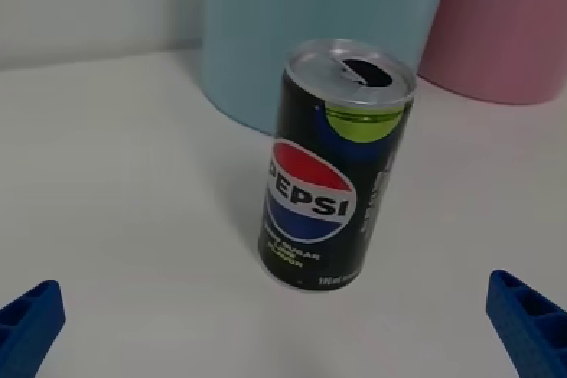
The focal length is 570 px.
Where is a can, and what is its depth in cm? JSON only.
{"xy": [341, 124], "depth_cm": 20.8}
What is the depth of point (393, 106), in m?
0.209
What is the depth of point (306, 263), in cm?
24.9
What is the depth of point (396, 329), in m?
0.246
